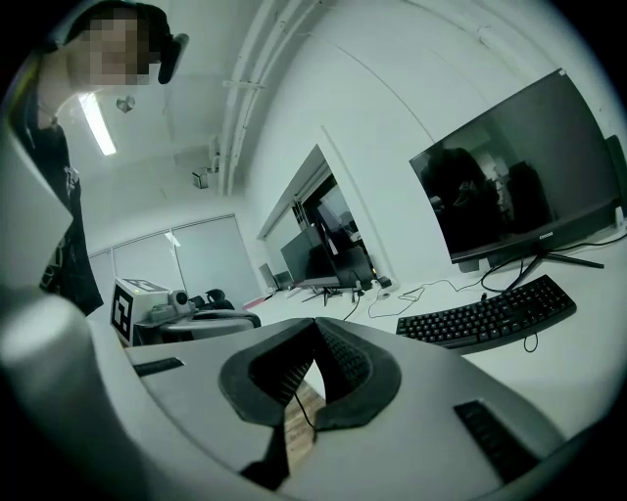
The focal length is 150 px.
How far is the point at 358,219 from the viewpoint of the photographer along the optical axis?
898 millimetres

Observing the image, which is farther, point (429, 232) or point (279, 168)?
point (279, 168)

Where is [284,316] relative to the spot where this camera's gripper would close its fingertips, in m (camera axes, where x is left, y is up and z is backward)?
(0.203, -0.454, -0.888)

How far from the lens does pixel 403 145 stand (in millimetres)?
575

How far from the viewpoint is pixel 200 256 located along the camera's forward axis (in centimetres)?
232.8

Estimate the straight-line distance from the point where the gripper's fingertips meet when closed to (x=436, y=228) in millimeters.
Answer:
747

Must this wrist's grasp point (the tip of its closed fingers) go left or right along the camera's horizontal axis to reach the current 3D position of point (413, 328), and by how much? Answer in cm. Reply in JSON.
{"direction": "right", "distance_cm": 26.8}

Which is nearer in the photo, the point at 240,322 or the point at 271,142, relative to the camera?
the point at 240,322

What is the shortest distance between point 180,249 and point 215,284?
0.92 m

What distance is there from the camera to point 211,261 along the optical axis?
94.64 inches

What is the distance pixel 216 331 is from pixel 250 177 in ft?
8.99

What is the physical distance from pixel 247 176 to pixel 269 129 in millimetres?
1204

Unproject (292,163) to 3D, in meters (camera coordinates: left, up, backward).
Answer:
(0.203, 0.773, -1.290)

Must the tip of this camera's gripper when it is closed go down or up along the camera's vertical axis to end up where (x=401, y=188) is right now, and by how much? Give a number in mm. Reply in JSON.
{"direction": "up", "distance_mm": 341}

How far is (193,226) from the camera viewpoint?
7.712ft

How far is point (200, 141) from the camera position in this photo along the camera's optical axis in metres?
2.02

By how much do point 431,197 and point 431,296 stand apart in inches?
14.02

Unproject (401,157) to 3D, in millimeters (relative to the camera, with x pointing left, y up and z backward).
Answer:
(-426, 435, -604)

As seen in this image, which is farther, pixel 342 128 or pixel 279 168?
pixel 279 168

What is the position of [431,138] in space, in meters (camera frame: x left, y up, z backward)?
(-0.517, 0.474, -0.466)

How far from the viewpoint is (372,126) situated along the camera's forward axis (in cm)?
65.0

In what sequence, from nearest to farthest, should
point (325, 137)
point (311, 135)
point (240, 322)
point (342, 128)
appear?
1. point (240, 322)
2. point (342, 128)
3. point (325, 137)
4. point (311, 135)

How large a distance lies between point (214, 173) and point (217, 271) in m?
1.82

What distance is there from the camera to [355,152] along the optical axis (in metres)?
0.79

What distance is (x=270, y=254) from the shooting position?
2866 mm

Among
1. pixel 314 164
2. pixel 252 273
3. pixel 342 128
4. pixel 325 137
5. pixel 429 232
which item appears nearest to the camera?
pixel 429 232

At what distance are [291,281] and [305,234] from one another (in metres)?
1.11
